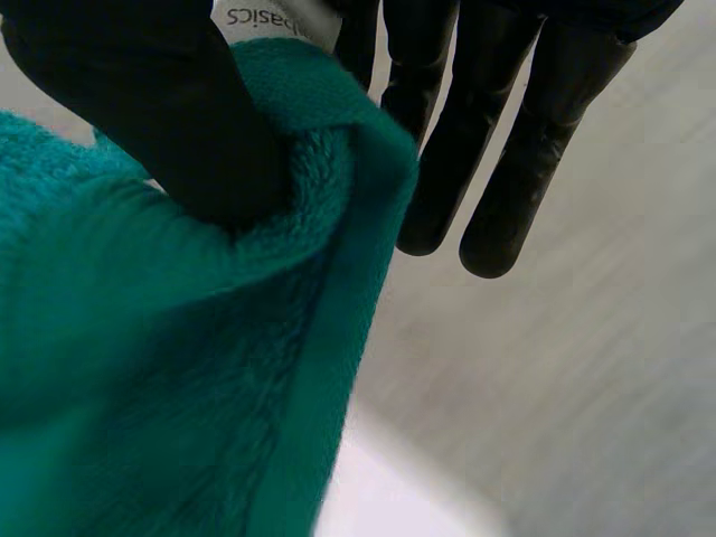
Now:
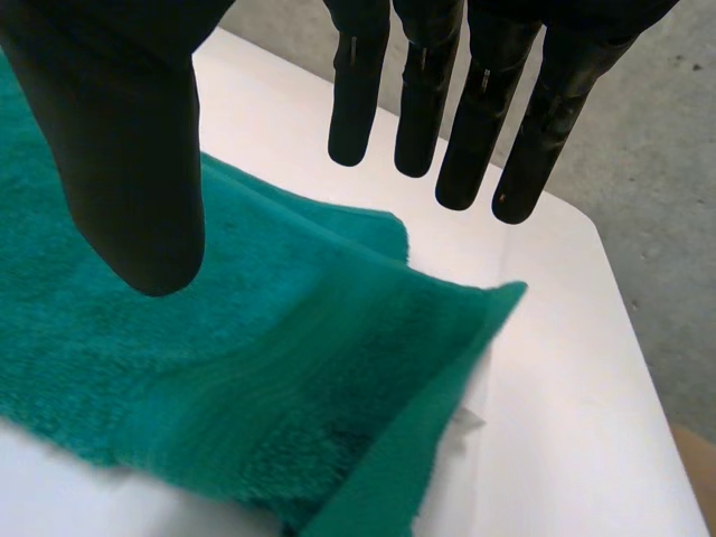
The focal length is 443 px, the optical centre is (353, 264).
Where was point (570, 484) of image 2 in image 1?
out of view
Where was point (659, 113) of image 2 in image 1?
[563, 456]
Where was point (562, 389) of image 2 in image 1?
out of view
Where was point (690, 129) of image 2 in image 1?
[591, 478]
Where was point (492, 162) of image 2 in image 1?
[401, 465]
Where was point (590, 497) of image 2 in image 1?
out of view
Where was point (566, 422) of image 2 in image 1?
out of view
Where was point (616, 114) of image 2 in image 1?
[524, 448]
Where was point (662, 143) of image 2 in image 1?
[566, 485]
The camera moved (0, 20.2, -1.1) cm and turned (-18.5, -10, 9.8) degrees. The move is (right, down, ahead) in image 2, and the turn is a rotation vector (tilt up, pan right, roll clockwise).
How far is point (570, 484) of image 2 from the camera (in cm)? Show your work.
Same point in image 1: out of view, so can't triangulate
Estimated depth ≈ 21.1 cm
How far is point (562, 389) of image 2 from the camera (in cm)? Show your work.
Same point in image 1: out of view, so can't triangulate
Estimated depth ≈ 26.8 cm
